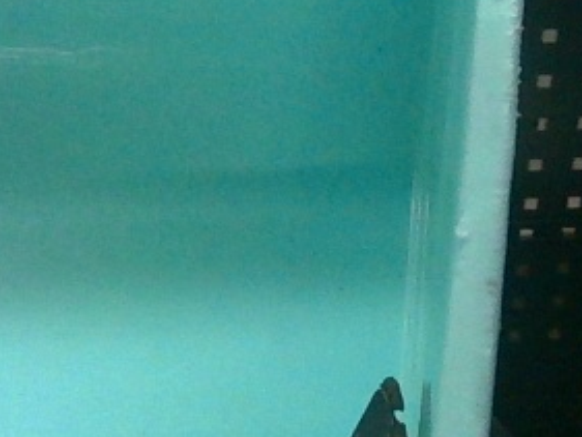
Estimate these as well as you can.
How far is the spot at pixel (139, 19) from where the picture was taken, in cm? 17.4cm, roughly.
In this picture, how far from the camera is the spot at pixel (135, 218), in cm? It's 17.2cm away.
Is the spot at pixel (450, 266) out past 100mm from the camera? no
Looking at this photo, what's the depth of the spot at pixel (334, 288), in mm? 161mm from the camera.
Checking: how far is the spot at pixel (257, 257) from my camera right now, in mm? 166mm.
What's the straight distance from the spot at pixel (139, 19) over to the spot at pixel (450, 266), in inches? Just about 4.6in.
